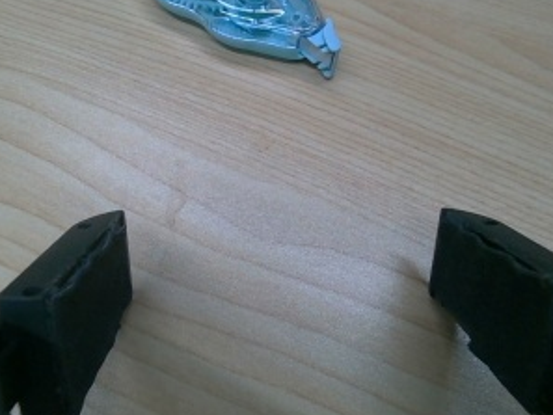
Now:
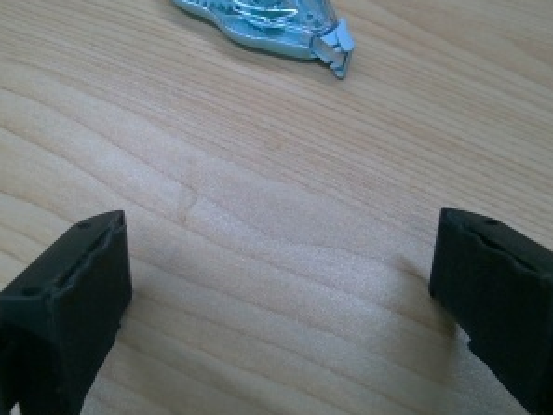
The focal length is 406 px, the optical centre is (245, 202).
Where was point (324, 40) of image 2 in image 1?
[311, 40]
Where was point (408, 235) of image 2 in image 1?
[397, 234]
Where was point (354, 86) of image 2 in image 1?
[342, 86]
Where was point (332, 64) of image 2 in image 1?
[319, 64]
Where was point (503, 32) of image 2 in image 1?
[490, 30]
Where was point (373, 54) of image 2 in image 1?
[360, 54]
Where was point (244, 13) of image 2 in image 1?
[232, 15]
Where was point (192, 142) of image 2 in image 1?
[180, 144]
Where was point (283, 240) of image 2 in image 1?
[273, 242]
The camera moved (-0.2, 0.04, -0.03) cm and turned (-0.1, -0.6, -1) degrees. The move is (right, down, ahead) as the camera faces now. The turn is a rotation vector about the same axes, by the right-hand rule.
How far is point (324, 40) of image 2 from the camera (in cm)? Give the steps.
Match in image 1: (311, 40)
Lens distortion: small
With the camera's turn undone = (311, 40) rotated by (0.1, 0.6, 1) degrees = (318, 40)
Disparity in x = 318 - 324 = -6 px, too small to triangulate
Depth ~ 13.3 cm
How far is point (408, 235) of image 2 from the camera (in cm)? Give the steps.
Match in image 1: (397, 234)
Lens distortion: small
With the camera's turn undone = (397, 234) rotated by (0.1, 0.6, 1) degrees = (401, 236)
Disparity in x = 401 - 408 = -7 px, too small to triangulate
Depth ~ 11.1 cm
